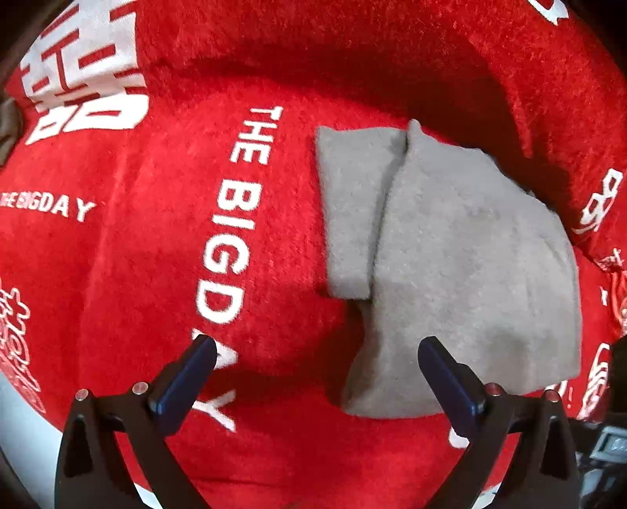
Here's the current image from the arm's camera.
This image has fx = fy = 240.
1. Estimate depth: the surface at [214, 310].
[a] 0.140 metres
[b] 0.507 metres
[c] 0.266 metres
[a]
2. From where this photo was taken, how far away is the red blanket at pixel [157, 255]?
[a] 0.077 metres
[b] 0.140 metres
[b]
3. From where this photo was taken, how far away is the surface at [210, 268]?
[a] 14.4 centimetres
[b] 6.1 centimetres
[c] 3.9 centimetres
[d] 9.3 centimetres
[a]
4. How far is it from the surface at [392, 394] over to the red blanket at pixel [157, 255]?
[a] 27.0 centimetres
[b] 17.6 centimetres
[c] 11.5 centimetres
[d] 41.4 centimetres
[b]
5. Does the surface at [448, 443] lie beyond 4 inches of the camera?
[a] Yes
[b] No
[a]
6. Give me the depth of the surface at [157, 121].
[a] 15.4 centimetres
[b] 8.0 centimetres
[a]
